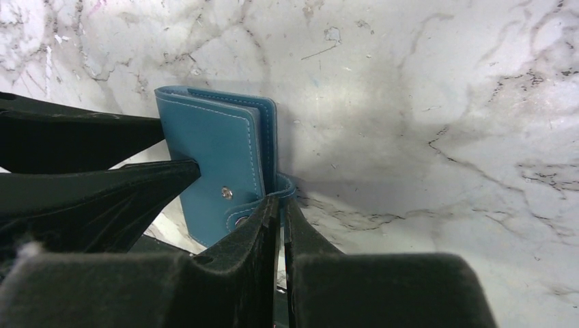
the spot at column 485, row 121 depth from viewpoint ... 10.7 centimeters
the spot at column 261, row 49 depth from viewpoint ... 13.9 centimeters
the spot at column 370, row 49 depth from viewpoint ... 11.6 centimeters
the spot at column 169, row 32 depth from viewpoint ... 16.1 centimeters
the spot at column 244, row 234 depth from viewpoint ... 9.6 centimeters
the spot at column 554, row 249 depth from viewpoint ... 11.5 centimeters
